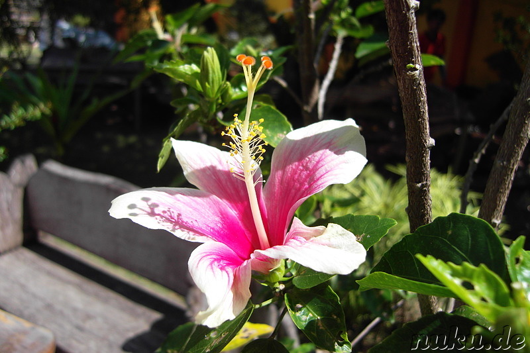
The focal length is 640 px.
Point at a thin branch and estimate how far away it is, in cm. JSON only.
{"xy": [479, 155], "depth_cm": 34.3}
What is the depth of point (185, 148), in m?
0.327
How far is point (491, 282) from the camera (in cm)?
23.3
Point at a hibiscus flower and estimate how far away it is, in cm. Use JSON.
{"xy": [252, 206], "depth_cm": 31.1}
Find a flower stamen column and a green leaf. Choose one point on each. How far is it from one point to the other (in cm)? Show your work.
Flower stamen column: at (249, 143), depth ~ 32.3 cm
Green leaf: at (445, 248), depth ~ 26.3 cm
Offset across the image ~ 9.4 cm
Depth offset = 32.3 - 26.3 = 6.0 cm
Total distance = sqrt(offset across the image**2 + depth offset**2) = sqrt(9.4**2 + 6.0**2) = 11.2 cm
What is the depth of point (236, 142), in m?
0.326
